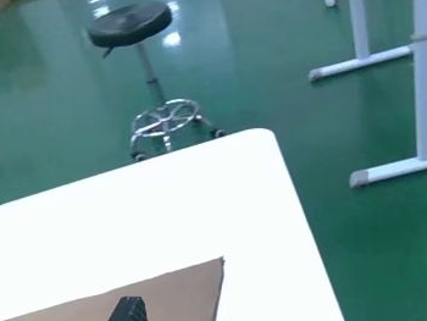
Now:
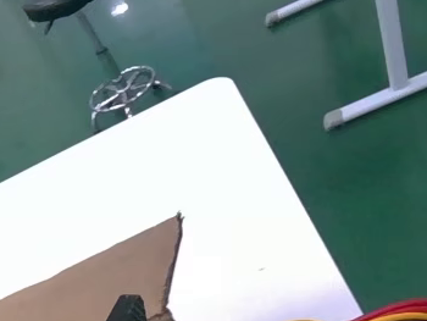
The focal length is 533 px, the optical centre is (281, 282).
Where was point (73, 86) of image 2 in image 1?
[117, 106]
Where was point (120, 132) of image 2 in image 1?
[159, 165]
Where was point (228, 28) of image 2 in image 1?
[272, 77]
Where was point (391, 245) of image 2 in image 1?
[396, 307]
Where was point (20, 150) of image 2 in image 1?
[55, 159]
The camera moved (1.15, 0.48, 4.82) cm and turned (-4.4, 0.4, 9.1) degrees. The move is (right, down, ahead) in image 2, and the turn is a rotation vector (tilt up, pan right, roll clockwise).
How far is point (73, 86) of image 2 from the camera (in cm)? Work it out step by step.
In image 1: (117, 106)
Lens distortion: small
Without the rotation = (117, 106) rotated by (4.4, -0.4, -9.1) degrees = (79, 89)
Disparity in x = 79 - 73 = 6 px, too small to triangulate
Estimated depth: about 286.8 cm
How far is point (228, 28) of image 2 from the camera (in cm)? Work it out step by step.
In image 1: (272, 77)
Lens distortion: small
Without the rotation = (272, 77) rotated by (4.4, -0.4, -9.1) degrees = (231, 33)
Disparity in y = 33 - 28 = 5 px, too small to triangulate
Estimated depth: about 253.9 cm
